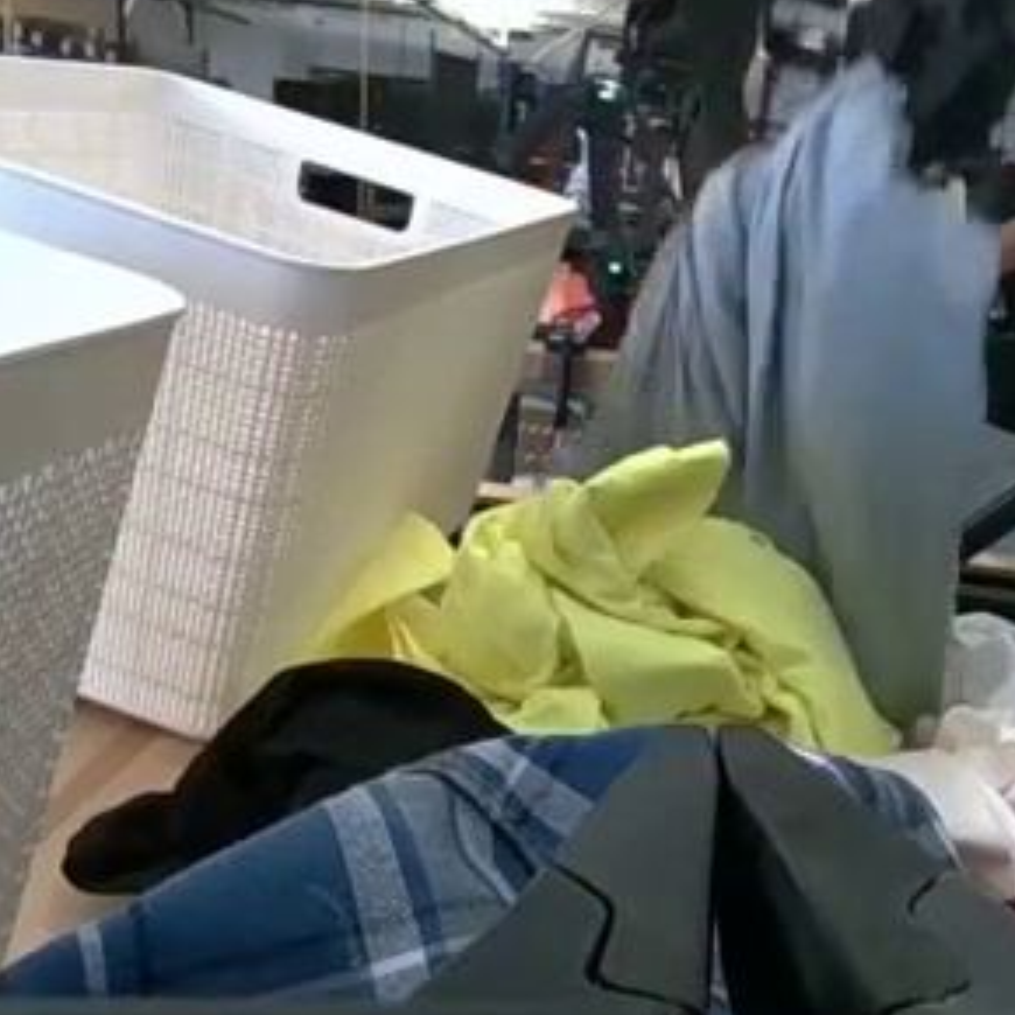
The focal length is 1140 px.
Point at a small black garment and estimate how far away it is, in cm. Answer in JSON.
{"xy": [341, 719], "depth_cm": 37.5}
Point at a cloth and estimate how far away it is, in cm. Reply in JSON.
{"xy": [614, 610], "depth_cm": 47.5}
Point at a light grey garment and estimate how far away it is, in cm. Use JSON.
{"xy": [824, 281], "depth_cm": 47.3}
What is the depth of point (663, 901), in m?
0.069
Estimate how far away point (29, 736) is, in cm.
25.0
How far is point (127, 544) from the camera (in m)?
0.446
